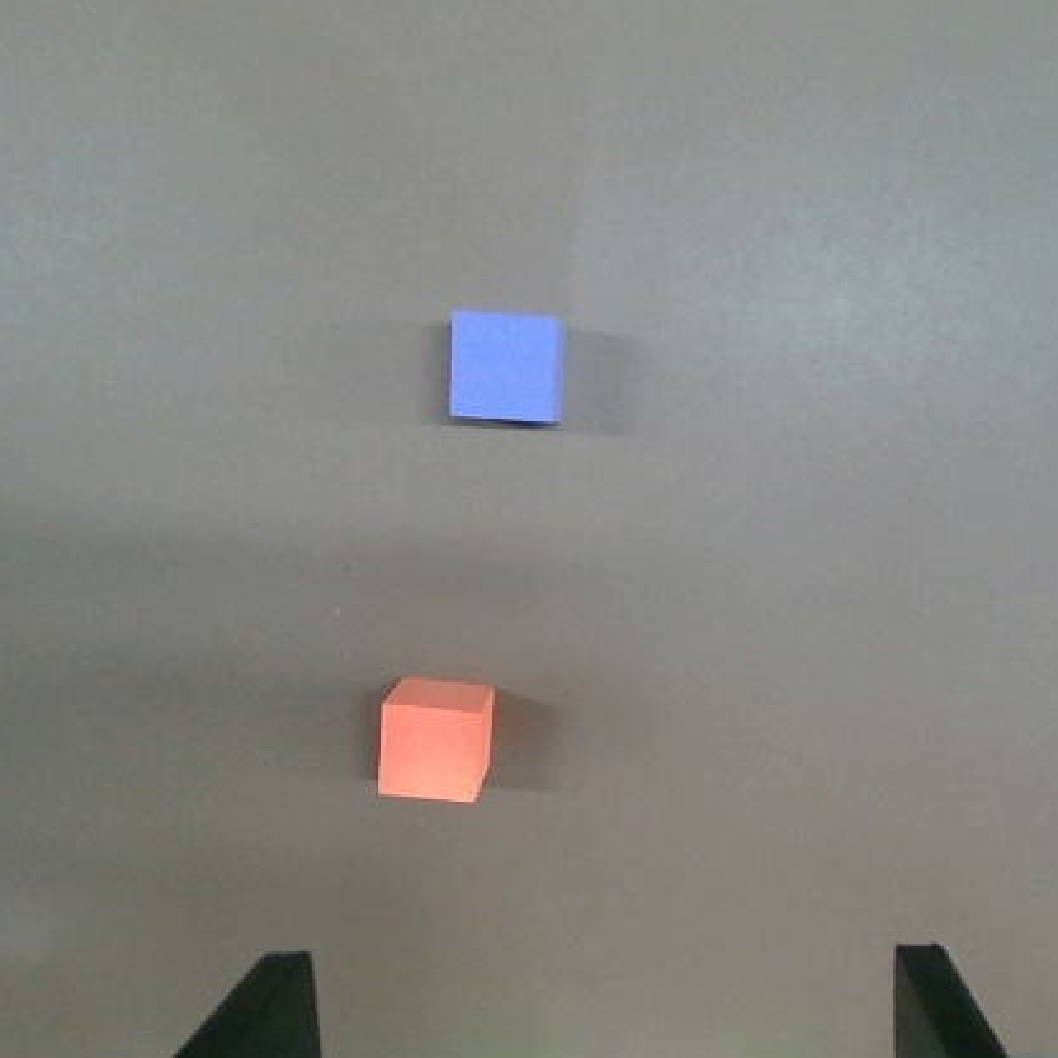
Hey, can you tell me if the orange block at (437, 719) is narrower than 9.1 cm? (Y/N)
Y.
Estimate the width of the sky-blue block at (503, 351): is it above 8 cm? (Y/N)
N.
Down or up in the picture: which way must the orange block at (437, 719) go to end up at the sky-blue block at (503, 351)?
Up.
